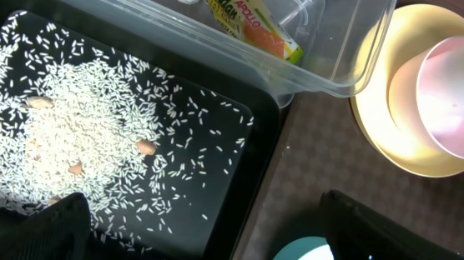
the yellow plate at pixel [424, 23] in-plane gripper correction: 255 mm right, 26 mm up
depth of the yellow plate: 308 mm
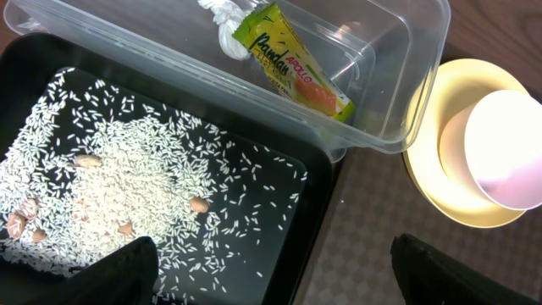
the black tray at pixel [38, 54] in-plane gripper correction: 187 mm left, 47 mm up
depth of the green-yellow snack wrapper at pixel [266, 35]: 230 mm
